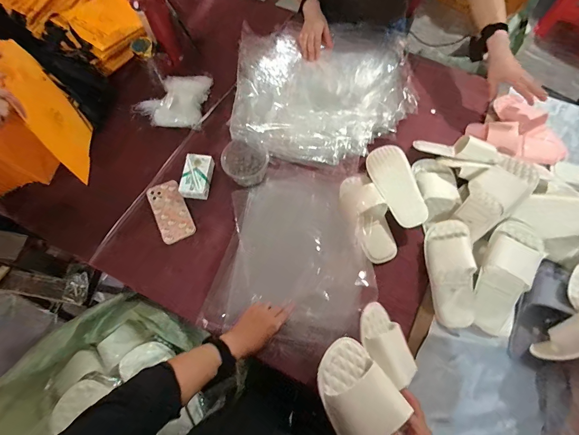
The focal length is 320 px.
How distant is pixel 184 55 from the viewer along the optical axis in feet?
3.09

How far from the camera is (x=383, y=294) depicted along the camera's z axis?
73.0 cm

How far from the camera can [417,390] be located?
650mm

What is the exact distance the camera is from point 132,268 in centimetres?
75.6

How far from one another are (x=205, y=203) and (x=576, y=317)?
2.680ft

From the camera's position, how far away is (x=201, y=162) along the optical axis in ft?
2.60

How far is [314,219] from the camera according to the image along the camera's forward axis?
801 millimetres

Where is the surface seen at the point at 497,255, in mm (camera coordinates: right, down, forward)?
(438, 81, 665)

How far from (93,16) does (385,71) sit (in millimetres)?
883

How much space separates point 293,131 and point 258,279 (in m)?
0.38

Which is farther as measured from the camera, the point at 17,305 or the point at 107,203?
the point at 17,305

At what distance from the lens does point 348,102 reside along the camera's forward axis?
869 millimetres

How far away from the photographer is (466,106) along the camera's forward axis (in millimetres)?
894

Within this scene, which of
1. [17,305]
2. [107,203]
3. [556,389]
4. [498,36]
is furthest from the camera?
[17,305]

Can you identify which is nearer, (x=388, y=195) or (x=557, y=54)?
(x=388, y=195)

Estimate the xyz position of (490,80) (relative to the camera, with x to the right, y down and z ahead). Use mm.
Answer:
(513, -348, 804)

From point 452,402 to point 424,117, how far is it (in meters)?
0.69

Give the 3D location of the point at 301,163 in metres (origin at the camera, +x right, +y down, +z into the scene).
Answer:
(0.030, -0.137, 0.809)

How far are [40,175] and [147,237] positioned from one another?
0.46m

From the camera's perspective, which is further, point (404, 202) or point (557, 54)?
point (557, 54)

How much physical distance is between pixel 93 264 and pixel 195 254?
0.23 metres

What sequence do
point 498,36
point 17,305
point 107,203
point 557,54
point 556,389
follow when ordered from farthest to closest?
point 557,54
point 17,305
point 107,203
point 498,36
point 556,389

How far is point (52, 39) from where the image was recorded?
0.92 meters
